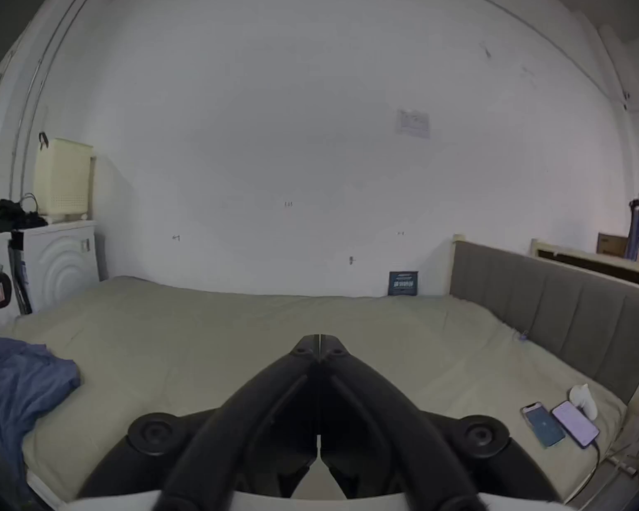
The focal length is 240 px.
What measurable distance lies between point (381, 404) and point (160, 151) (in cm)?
150.9

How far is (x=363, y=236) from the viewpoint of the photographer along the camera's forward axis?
3.943 ft

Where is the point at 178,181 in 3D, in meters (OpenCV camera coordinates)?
(-0.776, -0.394, 1.102)

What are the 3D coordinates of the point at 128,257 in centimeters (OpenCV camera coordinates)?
(-119.3, 4.2, 116.1)

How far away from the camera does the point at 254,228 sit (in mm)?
1167

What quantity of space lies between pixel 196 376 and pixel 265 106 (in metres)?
1.226

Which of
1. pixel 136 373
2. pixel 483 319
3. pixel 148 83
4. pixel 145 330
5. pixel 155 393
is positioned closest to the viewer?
pixel 155 393

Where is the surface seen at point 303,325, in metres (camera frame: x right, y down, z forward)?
(-0.061, 0.260, 0.855)

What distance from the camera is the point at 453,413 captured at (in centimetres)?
39.8

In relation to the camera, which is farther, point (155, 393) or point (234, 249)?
point (234, 249)

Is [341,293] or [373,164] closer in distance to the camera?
[373,164]

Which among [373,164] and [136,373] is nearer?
[136,373]

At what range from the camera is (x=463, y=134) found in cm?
112.2

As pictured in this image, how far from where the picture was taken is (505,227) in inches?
48.71

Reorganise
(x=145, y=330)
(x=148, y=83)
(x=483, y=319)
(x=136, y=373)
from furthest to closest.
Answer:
(x=148, y=83)
(x=483, y=319)
(x=145, y=330)
(x=136, y=373)

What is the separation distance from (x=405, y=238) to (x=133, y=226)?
1.598 meters

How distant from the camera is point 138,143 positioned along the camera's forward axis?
104.0 centimetres

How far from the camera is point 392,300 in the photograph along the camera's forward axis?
3.700ft

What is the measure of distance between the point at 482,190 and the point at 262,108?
1.374 m

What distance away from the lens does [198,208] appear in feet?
3.724

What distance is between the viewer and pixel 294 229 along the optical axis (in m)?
1.178

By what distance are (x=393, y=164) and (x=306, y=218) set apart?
547 millimetres

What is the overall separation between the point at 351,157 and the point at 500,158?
1038 mm
